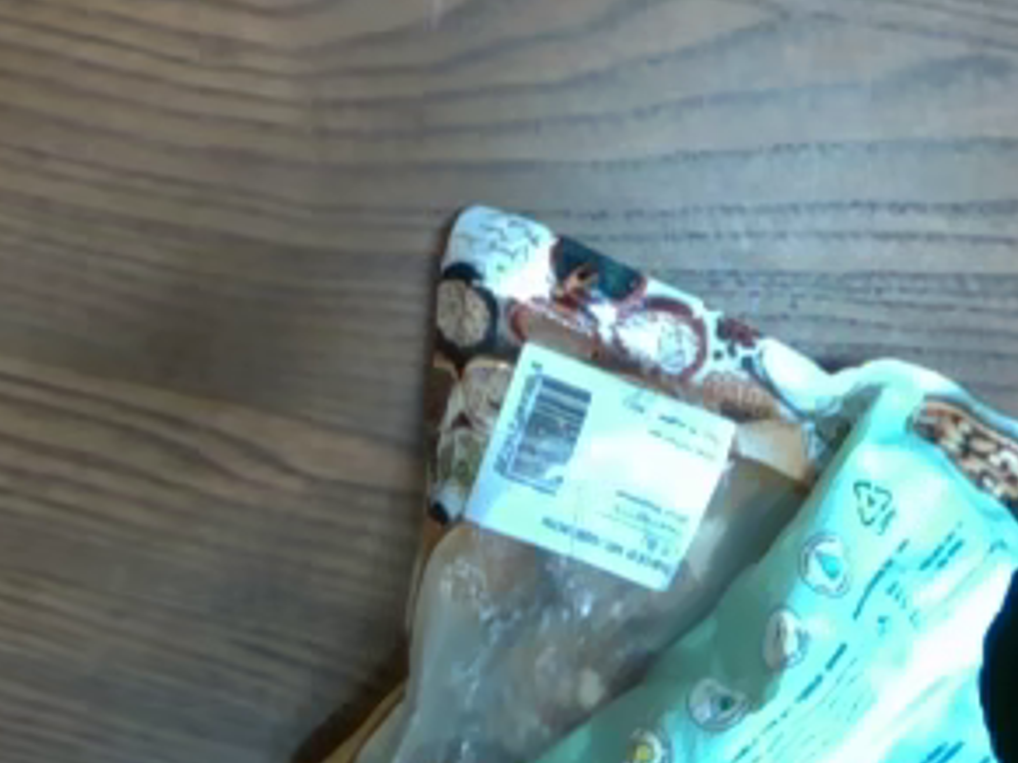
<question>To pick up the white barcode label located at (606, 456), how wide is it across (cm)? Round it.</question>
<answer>Maybe 5 cm.</answer>
